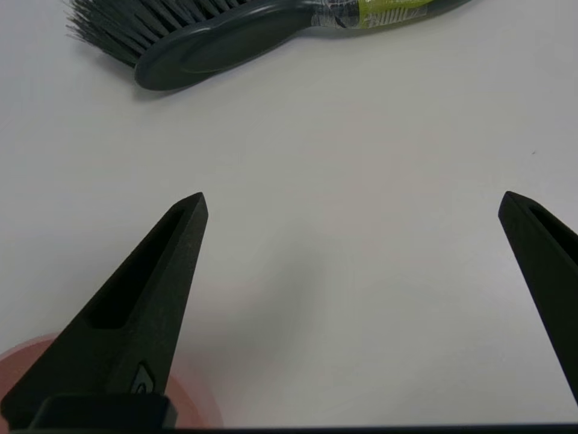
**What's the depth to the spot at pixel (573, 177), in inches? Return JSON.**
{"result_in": 9.7}

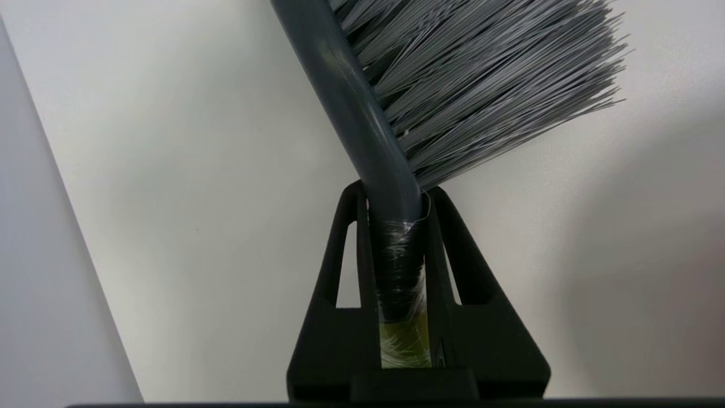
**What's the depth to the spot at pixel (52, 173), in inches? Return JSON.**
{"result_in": 8.6}

